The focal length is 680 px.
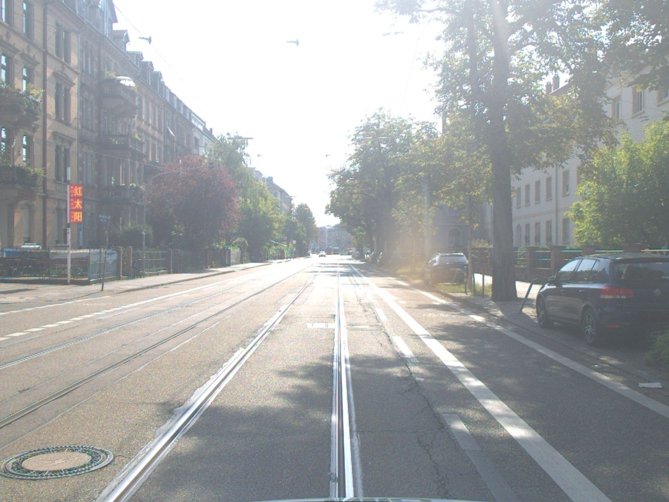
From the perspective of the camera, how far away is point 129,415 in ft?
21.9

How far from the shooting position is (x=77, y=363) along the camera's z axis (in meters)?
9.74

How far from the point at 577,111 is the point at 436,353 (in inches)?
396

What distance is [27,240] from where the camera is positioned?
38.0m

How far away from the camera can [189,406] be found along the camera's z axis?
23.7ft

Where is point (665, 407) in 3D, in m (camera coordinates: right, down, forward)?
(3.66, 1.64, 7.42)

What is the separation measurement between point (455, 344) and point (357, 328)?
3026mm

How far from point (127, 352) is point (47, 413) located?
13.8ft

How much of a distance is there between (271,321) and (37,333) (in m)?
5.16

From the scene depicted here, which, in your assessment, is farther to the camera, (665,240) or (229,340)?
(665,240)

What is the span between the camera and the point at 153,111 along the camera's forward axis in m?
63.3

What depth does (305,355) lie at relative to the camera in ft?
34.6

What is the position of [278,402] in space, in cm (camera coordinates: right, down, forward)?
(-60, 156, 728)

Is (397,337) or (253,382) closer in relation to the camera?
(253,382)

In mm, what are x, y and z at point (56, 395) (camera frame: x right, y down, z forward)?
(-3155, 1560, 7695)

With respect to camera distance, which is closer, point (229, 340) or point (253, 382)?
point (253, 382)

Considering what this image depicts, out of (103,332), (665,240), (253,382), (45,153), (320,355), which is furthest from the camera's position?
(45,153)

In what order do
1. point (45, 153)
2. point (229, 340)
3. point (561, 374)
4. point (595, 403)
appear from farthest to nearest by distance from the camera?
point (45, 153), point (229, 340), point (561, 374), point (595, 403)

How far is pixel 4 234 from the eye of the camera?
116ft

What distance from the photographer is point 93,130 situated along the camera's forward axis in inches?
1872

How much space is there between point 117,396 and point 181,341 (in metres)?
4.83

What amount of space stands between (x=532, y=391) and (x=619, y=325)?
356 cm

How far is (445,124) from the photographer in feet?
72.5
